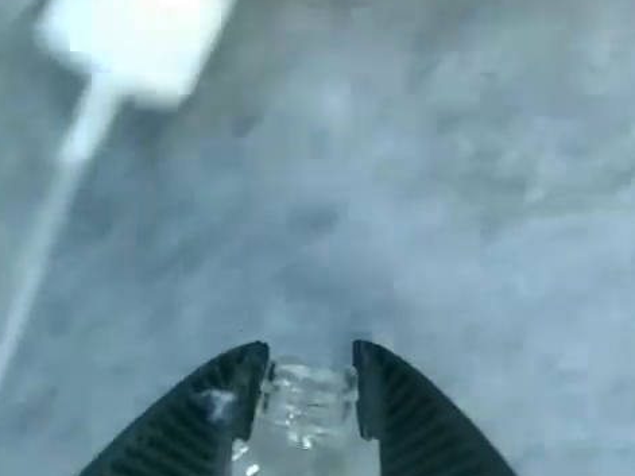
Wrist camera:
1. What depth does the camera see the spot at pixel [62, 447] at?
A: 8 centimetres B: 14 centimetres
B
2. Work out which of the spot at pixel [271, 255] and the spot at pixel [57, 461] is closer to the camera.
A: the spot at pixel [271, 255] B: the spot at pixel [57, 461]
A
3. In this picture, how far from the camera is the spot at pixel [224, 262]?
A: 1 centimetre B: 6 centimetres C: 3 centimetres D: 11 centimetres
D
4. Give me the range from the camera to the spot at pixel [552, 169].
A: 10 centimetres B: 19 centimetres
A
